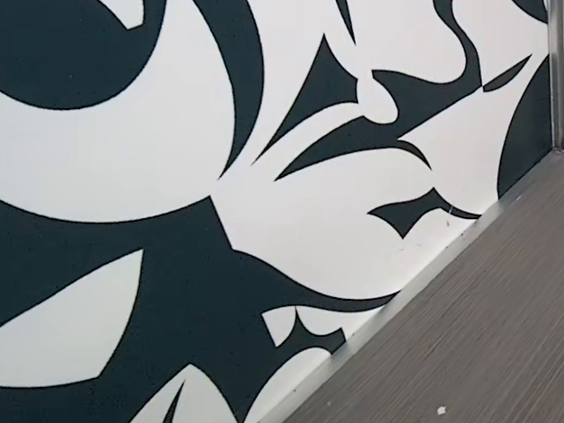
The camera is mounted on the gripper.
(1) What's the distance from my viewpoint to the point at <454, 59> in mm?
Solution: Maybe 595mm.
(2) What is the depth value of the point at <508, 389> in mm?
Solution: Somewhere near 452mm.
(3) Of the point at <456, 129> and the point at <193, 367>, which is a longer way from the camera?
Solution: The point at <456, 129> is more distant.
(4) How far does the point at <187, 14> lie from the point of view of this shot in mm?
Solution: The camera is 432mm from the point at <187, 14>.
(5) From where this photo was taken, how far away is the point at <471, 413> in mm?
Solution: Close to 447mm.
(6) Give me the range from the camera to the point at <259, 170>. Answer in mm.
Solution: Maybe 492mm.
